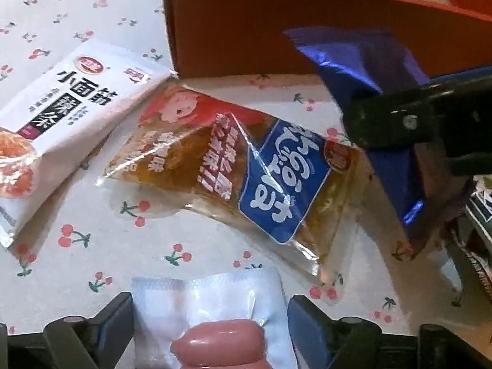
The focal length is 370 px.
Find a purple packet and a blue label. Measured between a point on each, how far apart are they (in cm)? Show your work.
Purple packet: at (360, 64), depth ≈ 12.8 cm
Blue label: at (286, 172), depth ≈ 17.1 cm
Offset in the image plane ≈ 4.5 cm
Depth offset = 17.1 - 12.8 = 4.3 cm
Distance = sqrt(offset in the image plane^2 + depth offset^2) = sqrt(4.5^2 + 4.3^2) = 6.2 cm
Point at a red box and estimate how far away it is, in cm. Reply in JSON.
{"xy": [225, 29], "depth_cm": 18.5}
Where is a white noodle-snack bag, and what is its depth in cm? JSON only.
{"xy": [21, 154], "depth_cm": 17.1}
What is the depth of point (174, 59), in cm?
20.6
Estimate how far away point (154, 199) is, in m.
0.189
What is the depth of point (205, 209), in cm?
18.7
